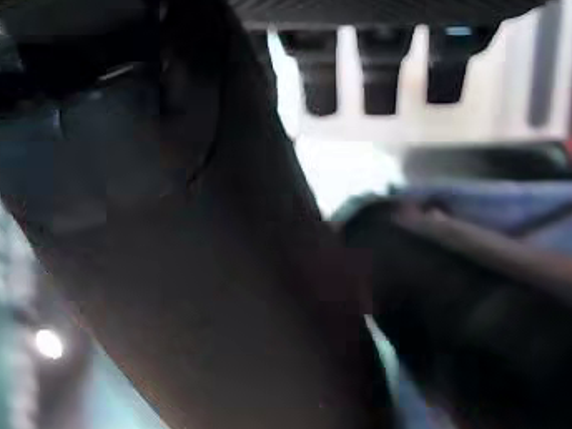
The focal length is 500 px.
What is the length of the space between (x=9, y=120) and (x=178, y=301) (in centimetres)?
3.1

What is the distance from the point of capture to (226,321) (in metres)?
0.075

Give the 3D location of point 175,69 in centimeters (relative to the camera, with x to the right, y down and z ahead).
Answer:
(-1.3, -1.8, 6.1)

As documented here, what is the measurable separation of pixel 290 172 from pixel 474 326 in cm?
4.0

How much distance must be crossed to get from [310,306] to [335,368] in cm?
1.4

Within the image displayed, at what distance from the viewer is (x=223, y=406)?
0.275 feet

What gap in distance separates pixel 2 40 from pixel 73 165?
1.6 centimetres

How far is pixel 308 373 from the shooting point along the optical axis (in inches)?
3.33

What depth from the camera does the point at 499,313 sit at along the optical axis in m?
0.081

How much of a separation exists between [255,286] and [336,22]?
47 mm

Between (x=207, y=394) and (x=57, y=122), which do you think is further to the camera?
(x=207, y=394)

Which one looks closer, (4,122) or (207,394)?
(4,122)

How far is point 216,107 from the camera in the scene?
2.51 inches

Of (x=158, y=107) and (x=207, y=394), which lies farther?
(x=207, y=394)

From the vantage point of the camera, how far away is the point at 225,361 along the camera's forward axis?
0.079m

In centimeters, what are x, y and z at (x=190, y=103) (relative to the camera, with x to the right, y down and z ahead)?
(-1.2, -1.4, 6.2)

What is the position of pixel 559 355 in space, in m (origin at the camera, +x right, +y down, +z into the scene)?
(0.038, 0.019, 0.069)

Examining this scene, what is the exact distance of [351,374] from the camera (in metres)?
0.090

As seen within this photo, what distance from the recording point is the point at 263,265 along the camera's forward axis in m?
0.073

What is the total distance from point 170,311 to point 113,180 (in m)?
0.022

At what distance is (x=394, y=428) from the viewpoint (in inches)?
4.02
